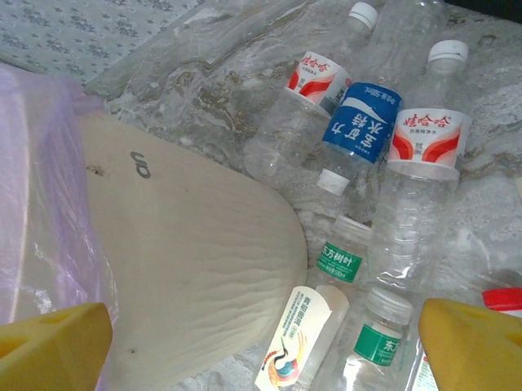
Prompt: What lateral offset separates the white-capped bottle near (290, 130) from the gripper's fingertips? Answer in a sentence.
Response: The sideways correction needed to align the end effector with the white-capped bottle near (290, 130) is 33 mm to the right.

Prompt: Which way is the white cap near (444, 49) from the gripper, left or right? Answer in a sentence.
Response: Measured against the claw, the white cap near (444, 49) lies right.

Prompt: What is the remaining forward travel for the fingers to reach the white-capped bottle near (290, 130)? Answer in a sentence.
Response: The axial distance from the jaws to the white-capped bottle near (290, 130) is 293 mm.

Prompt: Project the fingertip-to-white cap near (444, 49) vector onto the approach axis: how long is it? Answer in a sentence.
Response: Looking down the gripper's axis, the fingertips are behind the white cap near (444, 49) by 247 mm.

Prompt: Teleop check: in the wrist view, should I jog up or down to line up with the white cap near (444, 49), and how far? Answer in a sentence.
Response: From the hand camera's perspective, the white cap near (444, 49) is offset from the gripper centerline by 70 mm up.

